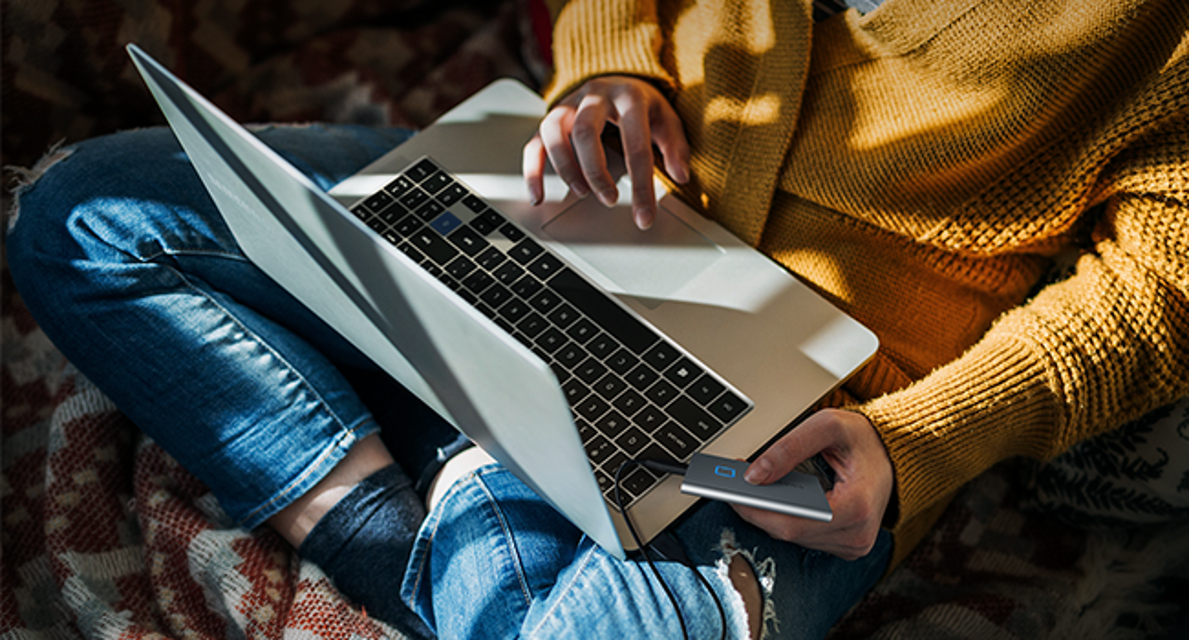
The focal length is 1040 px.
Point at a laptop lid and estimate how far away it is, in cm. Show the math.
Position in the image: (388, 308)
Edge pixels: (128, 52), (622, 549)
Apparent size = sqrt((622 - 128)^2 + (549 - 52)^2) = 701 px
Actual size: about 34.9 cm
Depth = focal length * actual size / apparent size = 1040 * 34.9 / 701 = 51.8 cm
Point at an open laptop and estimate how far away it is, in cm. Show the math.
Position in the image: (551, 315)
Edge pixels: (128, 46), (792, 419)
Apparent size = sqrt((792 - 128)^2 + (419 - 46)^2) = 762 px
Actual size: about 46.0 cm
Depth = focal length * actual size / apparent size = 1040 * 46.0 / 762 = 62.8 cm
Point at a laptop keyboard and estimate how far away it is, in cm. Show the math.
Position in the image: (560, 326)
Edge pixels: (392, 183), (699, 447)
Apparent size = sqrt((699 - 392)^2 + (447 - 183)^2) = 405 px
Actual size: about 25.0 cm
Depth = focal length * actual size / apparent size = 1040 * 25.0 / 405 = 64.2 cm
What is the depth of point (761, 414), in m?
0.61
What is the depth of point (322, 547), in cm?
69.2
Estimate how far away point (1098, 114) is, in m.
0.62
